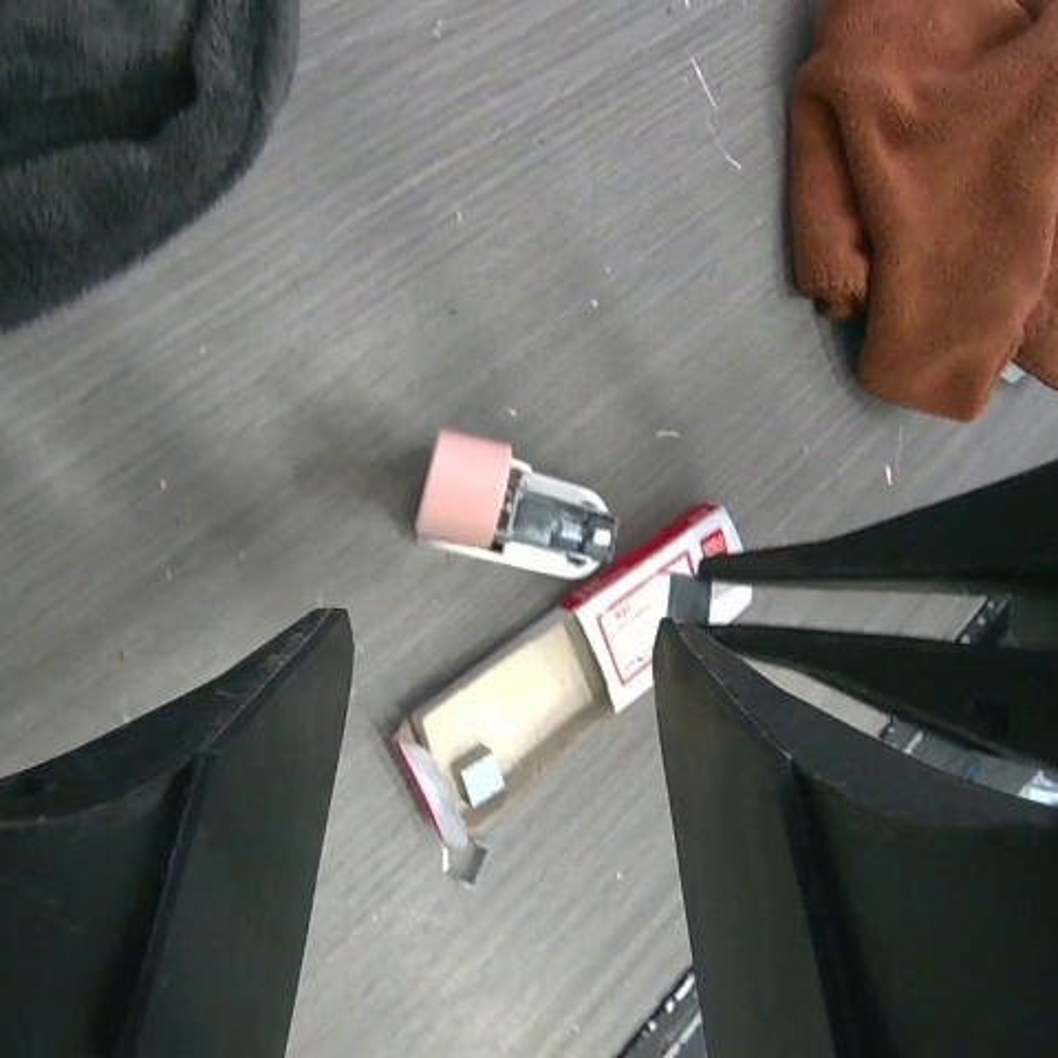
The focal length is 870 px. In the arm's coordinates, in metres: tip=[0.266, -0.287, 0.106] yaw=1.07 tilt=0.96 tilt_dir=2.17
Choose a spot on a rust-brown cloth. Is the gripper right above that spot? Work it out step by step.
Rust-brown cloth: pixel (979, 175)
Going straight down, the gripper lands at: (313, 577)
Gap right in the image ≈ 0.217 m
Gap up in the image ≈ 0.131 m
Image right, in the arm's axes = (cos(yaw), sin(yaw)) = (cos(1.07), sin(1.07)) = (0.480, 0.877)
Image up, in the arm's axes = (-sin(yaw), cos(yaw)) = (-0.877, 0.480)
Move = gap right × image right + gap up × image up = 0.217 × (0.480, 0.877) + 0.131 × (-0.877, 0.480) = (-0.011, 0.253) m
Goal = tip + move = (0.266, -0.287) + (-0.011, 0.253) = (0.255, -0.034) m
Distance to move = √((-0.011)² + 0.253²) = 0.253 m
Lined up (within 0.02 m)? 0.253 ≥ 0.02, so no
